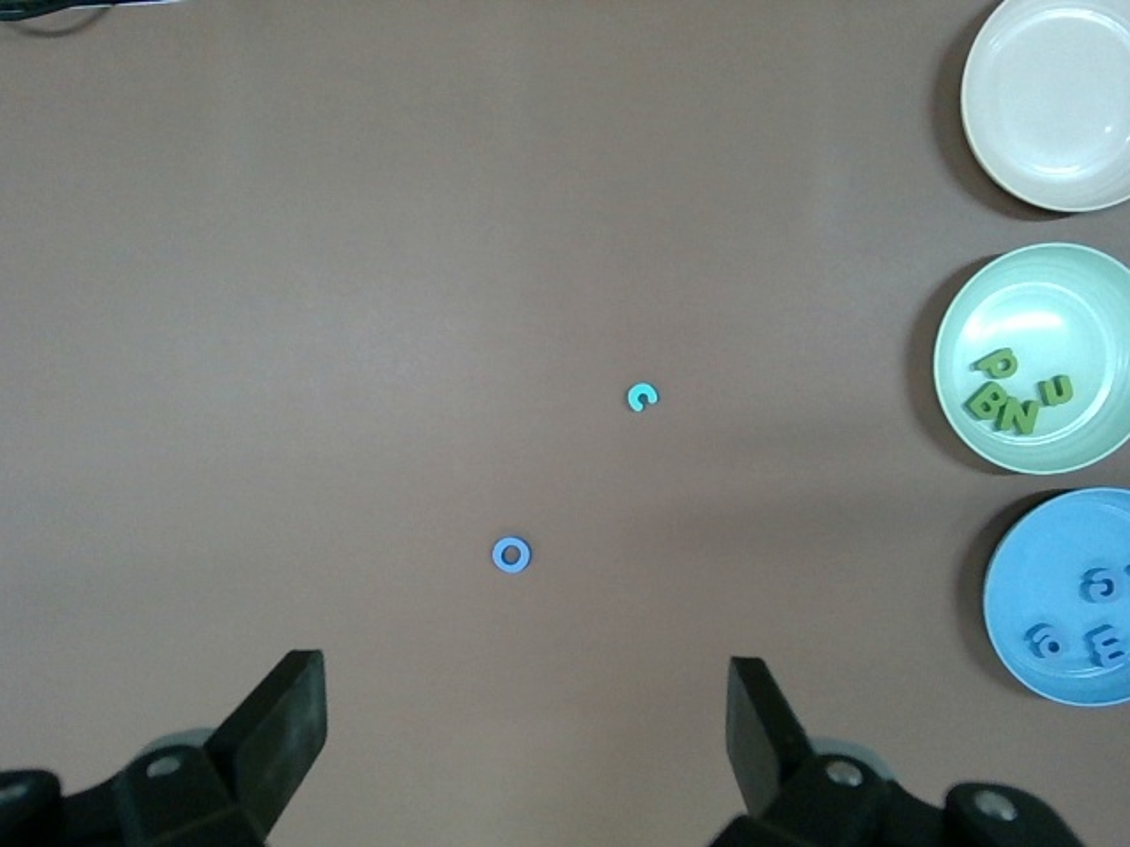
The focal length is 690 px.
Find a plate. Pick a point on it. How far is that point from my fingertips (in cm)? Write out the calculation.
Where the fingertips would meet: pixel (527, 689), depth: about 16.4 cm
Plate: pixel (1033, 336), depth: about 59.9 cm
Ahead = object depth - fingertip depth = 59.9 - 16.4 = 43.5 cm
Right of the fingertips: about 41.9 cm
Down from the fingertips: about -14.6 cm
Straight-line distance = sqrt(ahead^2 + right^2 + down^2) = sqrt(43.5^2 + 41.9^2 + (-14.6)^2) = 62.1 cm
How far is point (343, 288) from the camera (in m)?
0.604
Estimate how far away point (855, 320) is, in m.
0.604
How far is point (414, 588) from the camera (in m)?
0.623
